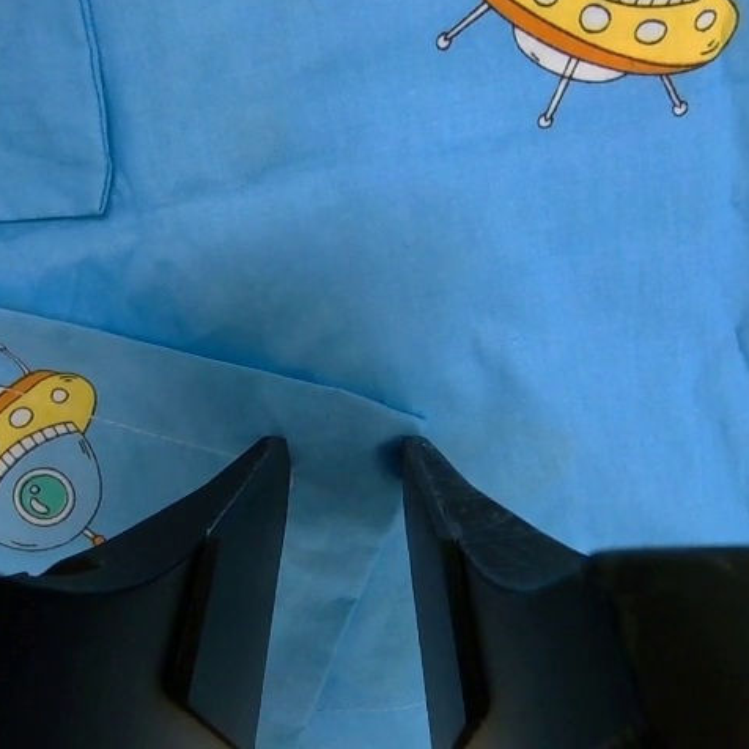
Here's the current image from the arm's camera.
In the left-right direction, the cloth at (378, 261) is displaced from the claw by 0.9 centimeters to the right.
Along where the gripper points, the separation between its tips and the cloth at (378, 261) is 2.2 centimeters.
